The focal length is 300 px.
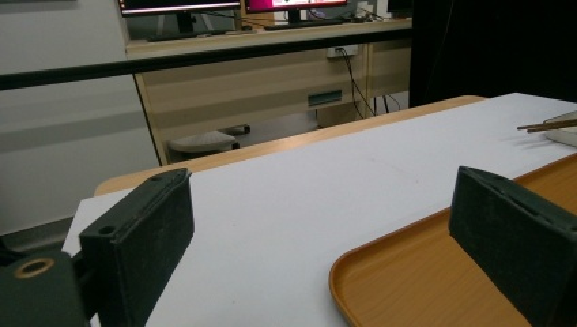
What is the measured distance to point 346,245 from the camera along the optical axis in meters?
0.253

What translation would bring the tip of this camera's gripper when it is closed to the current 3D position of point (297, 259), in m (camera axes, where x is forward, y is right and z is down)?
(0.130, -0.003, 0.072)

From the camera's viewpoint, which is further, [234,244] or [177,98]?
[177,98]

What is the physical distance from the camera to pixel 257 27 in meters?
1.767

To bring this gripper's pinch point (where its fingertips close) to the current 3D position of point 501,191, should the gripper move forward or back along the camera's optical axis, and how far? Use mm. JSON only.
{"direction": "back", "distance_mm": 35}

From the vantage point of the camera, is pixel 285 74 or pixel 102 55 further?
pixel 285 74

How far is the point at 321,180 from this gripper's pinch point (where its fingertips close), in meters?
0.245

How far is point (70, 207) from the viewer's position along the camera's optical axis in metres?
1.273

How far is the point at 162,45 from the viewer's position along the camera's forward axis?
1.217 m

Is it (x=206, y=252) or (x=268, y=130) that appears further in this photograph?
(x=268, y=130)

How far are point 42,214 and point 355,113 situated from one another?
1.605 meters

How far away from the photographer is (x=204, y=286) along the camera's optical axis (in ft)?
0.739

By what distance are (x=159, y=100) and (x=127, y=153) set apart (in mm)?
271

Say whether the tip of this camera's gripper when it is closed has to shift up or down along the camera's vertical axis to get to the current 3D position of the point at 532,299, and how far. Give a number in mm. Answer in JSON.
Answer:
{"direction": "down", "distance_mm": 24}

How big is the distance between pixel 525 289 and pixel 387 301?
5.60 inches

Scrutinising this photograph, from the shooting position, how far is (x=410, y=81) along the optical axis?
4.964 feet

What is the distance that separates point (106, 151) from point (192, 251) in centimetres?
120.4

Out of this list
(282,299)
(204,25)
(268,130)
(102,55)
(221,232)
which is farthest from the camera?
(268,130)

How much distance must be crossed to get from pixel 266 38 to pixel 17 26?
2.873 feet

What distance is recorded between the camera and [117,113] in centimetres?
120.7

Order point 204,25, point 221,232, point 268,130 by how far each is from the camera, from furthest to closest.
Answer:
point 268,130 → point 204,25 → point 221,232

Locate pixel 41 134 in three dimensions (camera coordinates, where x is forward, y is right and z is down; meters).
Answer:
(1.126, -0.953, -0.112)

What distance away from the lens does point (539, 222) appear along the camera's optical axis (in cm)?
6.6

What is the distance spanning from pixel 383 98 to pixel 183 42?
1.158 m

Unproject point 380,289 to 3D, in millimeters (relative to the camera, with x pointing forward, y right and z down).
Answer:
(207, 64, 89)

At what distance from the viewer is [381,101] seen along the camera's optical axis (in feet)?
5.987

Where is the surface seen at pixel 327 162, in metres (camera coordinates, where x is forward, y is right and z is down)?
(0.397, 0.051, -0.001)
